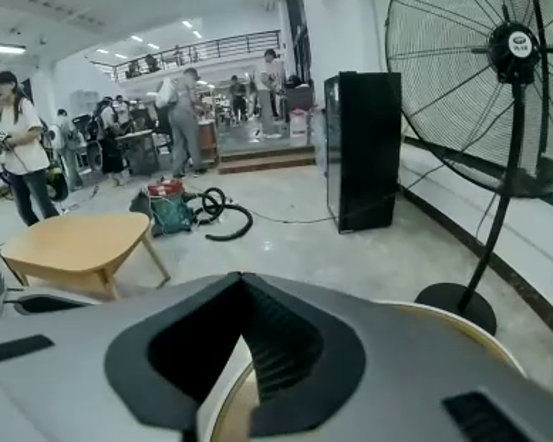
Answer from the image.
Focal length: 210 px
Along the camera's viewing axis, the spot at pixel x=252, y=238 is 6ft out.
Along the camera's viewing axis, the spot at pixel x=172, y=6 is 7ft out.
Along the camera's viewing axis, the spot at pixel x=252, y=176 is 10ft out.
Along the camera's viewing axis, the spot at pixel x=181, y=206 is 6ft out.
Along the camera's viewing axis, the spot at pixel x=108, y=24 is 7ft out.
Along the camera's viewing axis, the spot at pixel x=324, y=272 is 4ft out.
